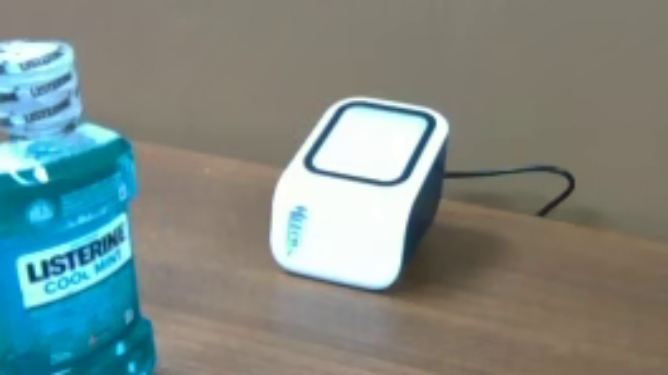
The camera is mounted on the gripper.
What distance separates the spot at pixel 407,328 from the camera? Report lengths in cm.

Roughly 48cm from the viewpoint.

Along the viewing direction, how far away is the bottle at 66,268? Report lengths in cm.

Somewhere near 37cm.

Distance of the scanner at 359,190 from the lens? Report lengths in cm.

51cm.

